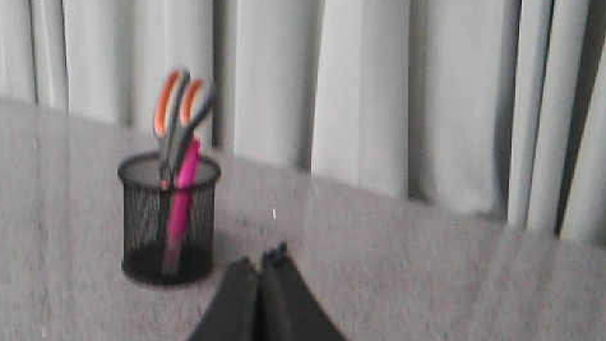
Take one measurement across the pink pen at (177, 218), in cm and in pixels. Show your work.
True size: about 12.0 cm
Endpoints: (168, 275), (192, 139)
Size in the image = sqrt((192 - 168)^2 + (275 - 139)^2) = 138 px
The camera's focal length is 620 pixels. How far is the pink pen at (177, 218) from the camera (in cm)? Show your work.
Depth = focal length * true size / size in the image = 620 * 12.0 / 138 = 53.9 cm
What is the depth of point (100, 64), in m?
0.94
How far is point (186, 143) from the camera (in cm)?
55.4
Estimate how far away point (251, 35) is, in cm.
80.5
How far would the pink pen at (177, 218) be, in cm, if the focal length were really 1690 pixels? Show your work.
Depth = focal length * true size / size in the image = 1690 * 12.0 / 138 = 147.0 cm
